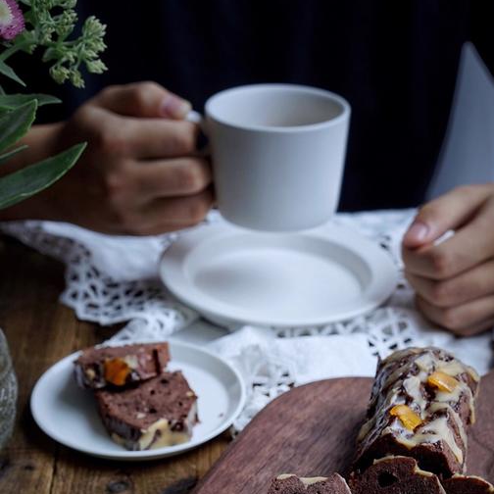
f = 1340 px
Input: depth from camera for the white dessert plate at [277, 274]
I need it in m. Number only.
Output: 0.873
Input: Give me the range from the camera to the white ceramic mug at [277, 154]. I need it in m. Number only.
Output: 0.775
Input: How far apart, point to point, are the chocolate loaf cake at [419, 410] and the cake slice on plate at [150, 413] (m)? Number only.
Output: 0.145
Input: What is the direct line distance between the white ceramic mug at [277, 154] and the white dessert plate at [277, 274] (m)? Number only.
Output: 0.116
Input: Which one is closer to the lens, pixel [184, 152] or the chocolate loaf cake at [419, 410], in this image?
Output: chocolate loaf cake at [419, 410]
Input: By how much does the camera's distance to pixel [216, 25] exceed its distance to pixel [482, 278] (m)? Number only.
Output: 0.207
